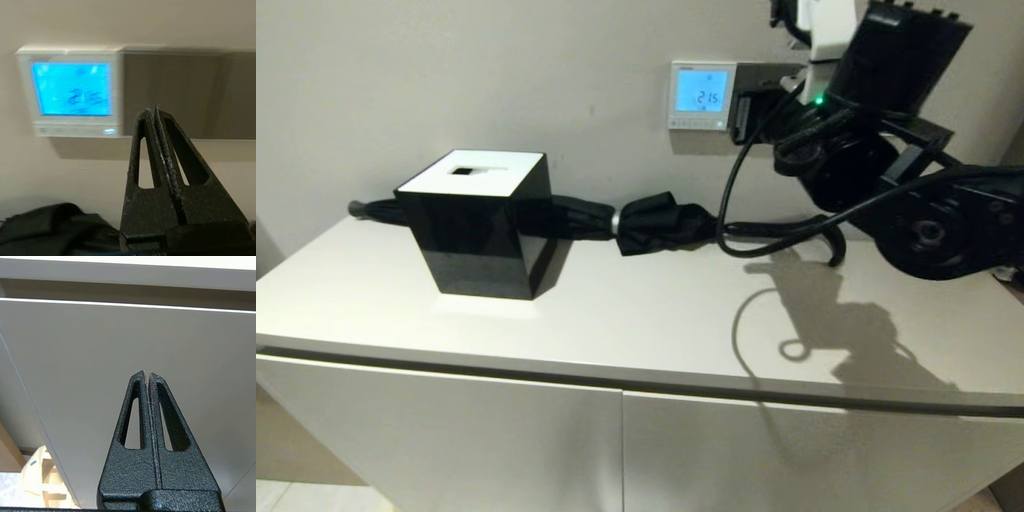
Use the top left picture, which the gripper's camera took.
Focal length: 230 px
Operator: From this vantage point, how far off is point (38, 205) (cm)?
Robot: 32 centimetres.
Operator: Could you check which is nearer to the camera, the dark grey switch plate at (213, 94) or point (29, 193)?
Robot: The dark grey switch plate at (213, 94), I think.
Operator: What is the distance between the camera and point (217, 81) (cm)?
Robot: Around 19 centimetres.
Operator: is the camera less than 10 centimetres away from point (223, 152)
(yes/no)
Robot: No.
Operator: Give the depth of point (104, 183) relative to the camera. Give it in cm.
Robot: The camera is 29 centimetres from point (104, 183).
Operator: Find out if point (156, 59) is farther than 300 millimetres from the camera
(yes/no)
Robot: No.
